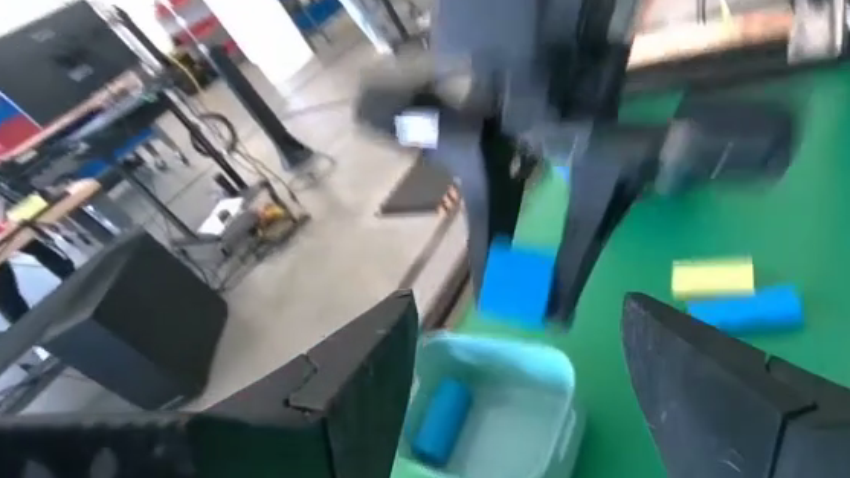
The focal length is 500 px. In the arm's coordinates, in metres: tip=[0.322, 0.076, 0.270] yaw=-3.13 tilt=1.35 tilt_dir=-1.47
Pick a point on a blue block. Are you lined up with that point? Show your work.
Blue block: at (515, 281)
Spot straight below the gripper: below the image
Gap right in the image ≈ -0.017 m
Gap up in the image ≈ 0.081 m
Image right, in the arm's axes = (cos(yaw), sin(yaw)) = (cos(-3.13), sin(-3.13)) = (-1.000, -0.012)
Image up, in the arm's axes = (-sin(yaw), cos(yaw)) = (0.012, -1.000)
Move = gap right × image right + gap up × image up = -0.017 × (-1.000, -0.012) + 0.081 × (0.012, -1.000) = (0.018, -0.081) m
Target = tip + move = (0.322, 0.076) + (0.018, -0.081) = (0.340, -0.005) m
Length of the move = √(0.018² + (-0.081)²) = 0.083 m
Lined up (within 0.02 m)? 0.083 ≥ 0.02, so no
